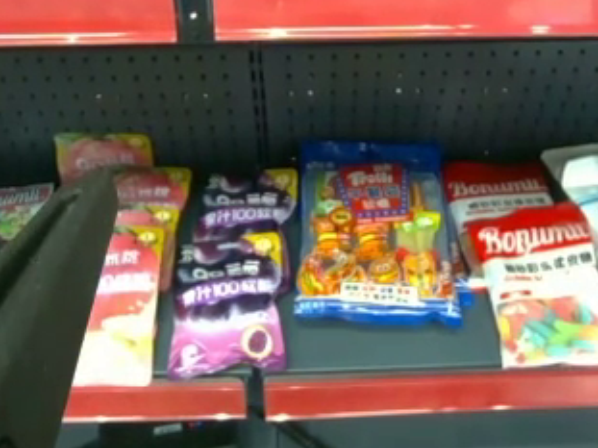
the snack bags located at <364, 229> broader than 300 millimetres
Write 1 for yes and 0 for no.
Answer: 0
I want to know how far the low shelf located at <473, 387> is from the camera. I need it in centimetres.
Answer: 58.7 centimetres
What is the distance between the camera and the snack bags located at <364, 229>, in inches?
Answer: 25.7 inches
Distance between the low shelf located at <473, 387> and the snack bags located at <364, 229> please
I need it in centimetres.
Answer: 18.7 centimetres
